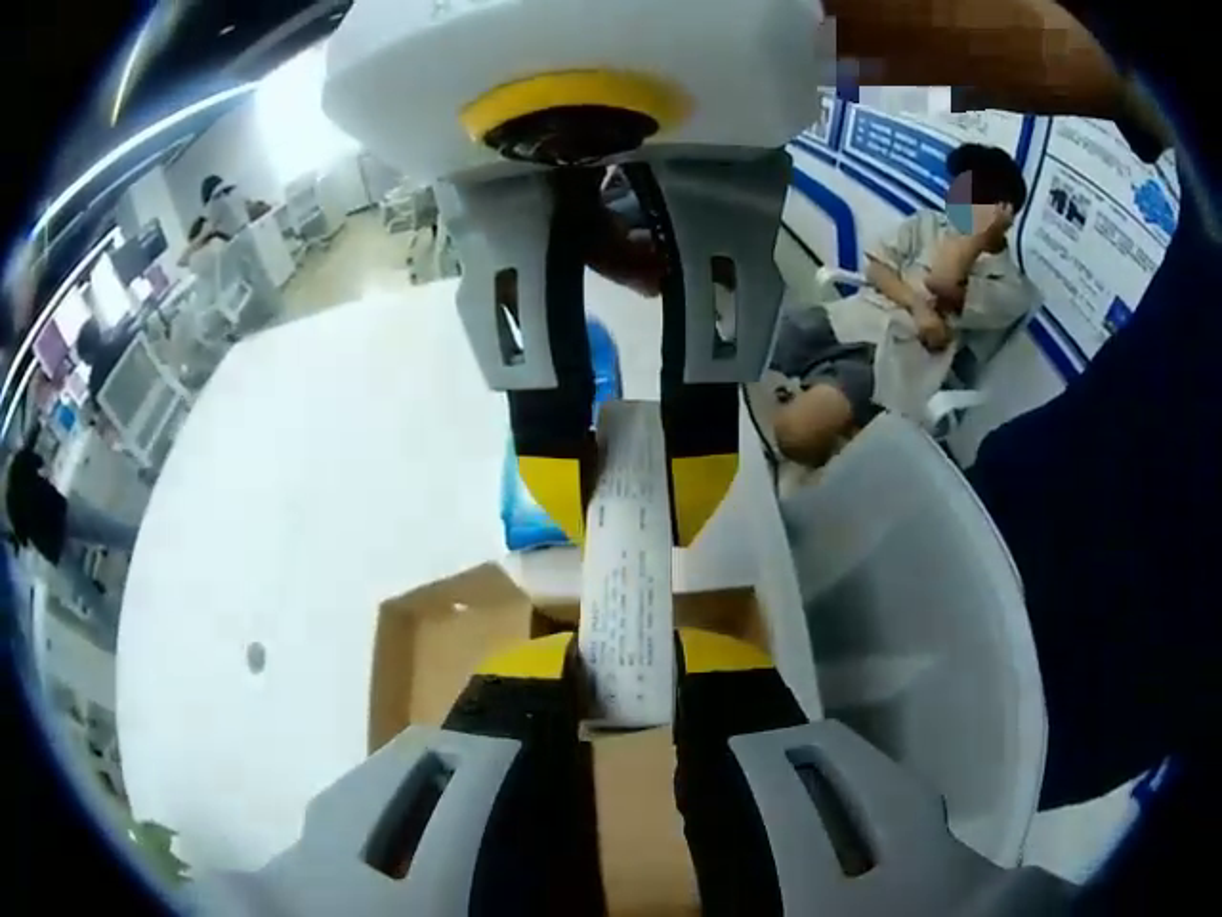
### Looking at the picture, what's the actual width of the long white printed strip seen at (625,631)? A rough figure will do. Tell me briefly.
Looks like 1in.

### Looking at this photo, is the brown cardboard shoe box or the long white printed strip seen at (625,631) farther from where the picture was taken? Answer in a sentence.
The brown cardboard shoe box is the more distant one.

